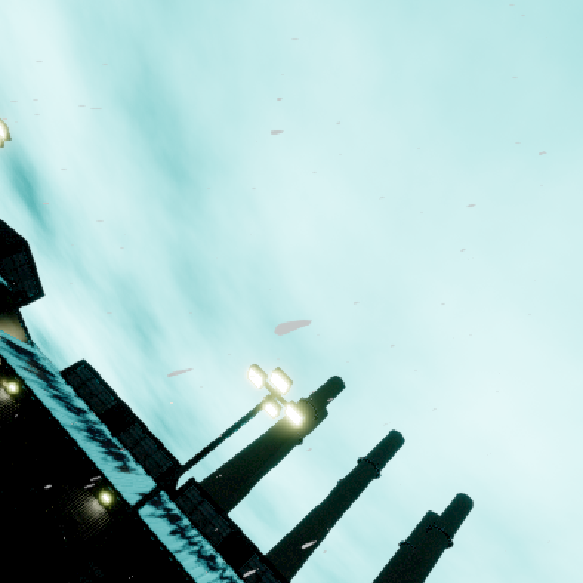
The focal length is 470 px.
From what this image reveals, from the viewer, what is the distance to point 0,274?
88.9 ft

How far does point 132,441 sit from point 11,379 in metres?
8.30

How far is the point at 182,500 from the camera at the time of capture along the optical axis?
29378mm

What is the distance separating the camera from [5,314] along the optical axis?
2748 cm

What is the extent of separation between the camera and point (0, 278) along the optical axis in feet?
86.7

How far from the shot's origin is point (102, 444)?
81.7ft

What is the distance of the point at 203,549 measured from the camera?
23498mm

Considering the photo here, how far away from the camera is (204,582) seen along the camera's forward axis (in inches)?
770

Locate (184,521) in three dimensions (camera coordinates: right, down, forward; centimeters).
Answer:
(-603, 1302, 2504)

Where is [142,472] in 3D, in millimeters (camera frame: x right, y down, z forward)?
(-8717, 10767, 26666)

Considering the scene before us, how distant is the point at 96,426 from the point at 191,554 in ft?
32.2

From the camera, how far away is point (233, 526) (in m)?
28.8

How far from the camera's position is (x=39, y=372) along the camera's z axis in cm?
2689

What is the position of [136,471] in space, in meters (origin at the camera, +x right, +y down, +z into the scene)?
(-8.80, 10.37, 25.91)
